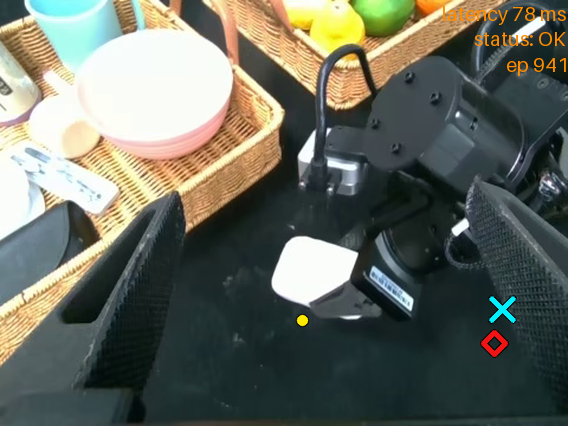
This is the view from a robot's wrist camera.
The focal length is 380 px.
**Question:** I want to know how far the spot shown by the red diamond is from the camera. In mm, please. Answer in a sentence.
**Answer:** Along the camera's viewing axis, the spot shown by the red diamond is 333 mm out.

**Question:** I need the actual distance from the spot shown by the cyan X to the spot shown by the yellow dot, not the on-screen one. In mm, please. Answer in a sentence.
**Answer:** From the spot shown by the cyan X to the spot shown by the yellow dot it is 186 mm.

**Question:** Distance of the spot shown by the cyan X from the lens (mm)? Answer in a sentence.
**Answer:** In camera coordinates, the spot shown by the cyan X has a depth of 347 mm.

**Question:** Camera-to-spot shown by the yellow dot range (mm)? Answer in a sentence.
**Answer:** Measured from the camera, the spot shown by the yellow dot is 343 mm away.

